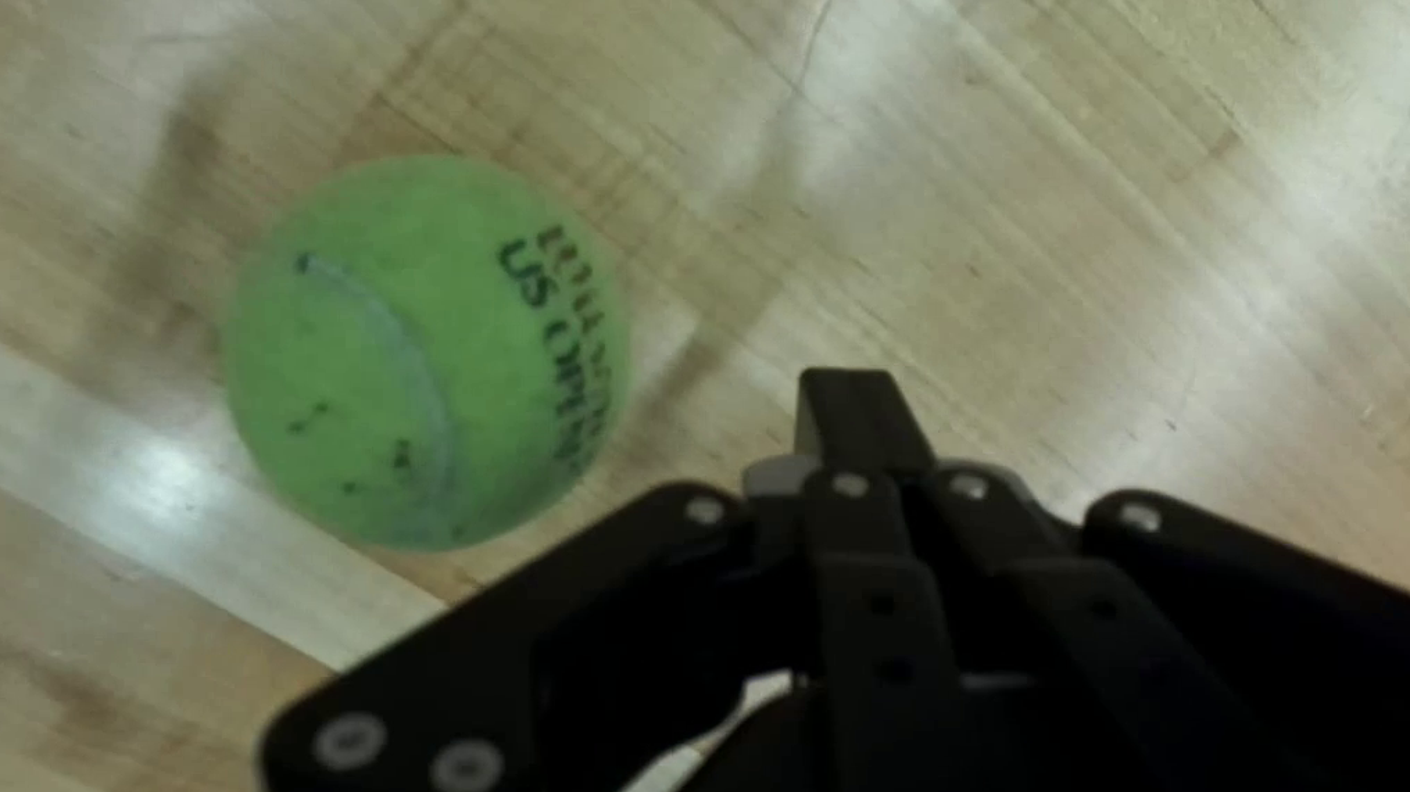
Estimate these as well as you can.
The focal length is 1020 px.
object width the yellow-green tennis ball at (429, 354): 6 centimetres
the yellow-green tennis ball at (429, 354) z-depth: 14 centimetres
